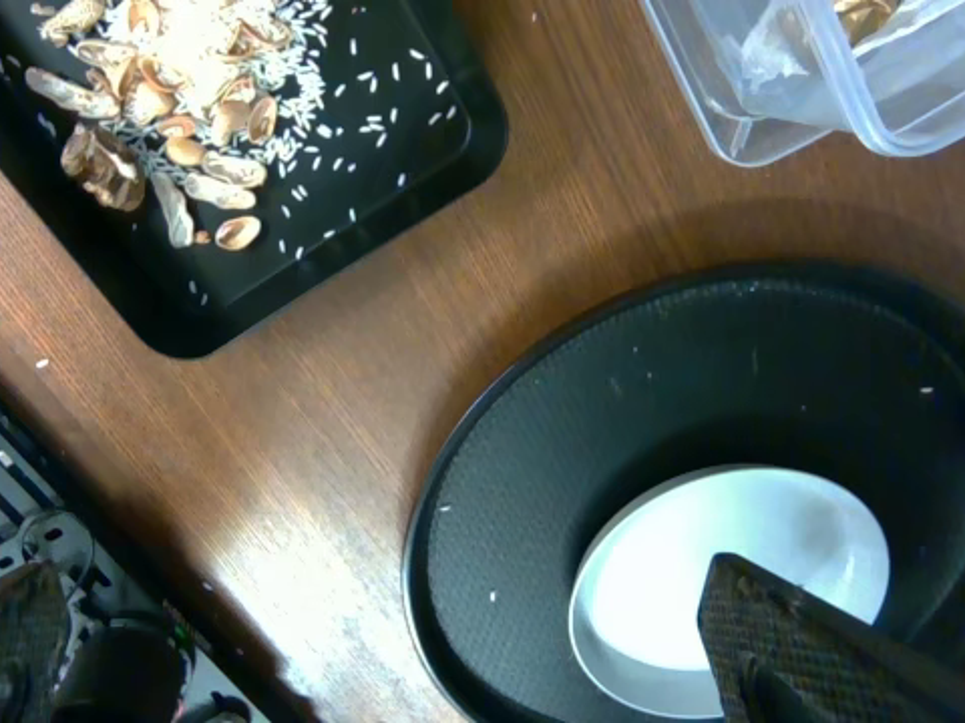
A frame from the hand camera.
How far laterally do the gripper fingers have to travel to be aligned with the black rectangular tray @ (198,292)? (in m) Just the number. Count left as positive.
+0.097
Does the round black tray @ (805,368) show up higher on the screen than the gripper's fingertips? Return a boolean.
true
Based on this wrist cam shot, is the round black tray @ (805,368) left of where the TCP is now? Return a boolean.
false
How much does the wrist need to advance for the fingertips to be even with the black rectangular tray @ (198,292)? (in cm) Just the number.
23.8
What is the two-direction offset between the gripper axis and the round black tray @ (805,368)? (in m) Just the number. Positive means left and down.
-0.221, +0.084
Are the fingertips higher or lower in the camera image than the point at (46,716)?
higher
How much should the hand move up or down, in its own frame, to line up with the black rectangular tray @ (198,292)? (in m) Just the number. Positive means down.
+0.040
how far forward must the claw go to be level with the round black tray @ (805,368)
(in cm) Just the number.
24.1
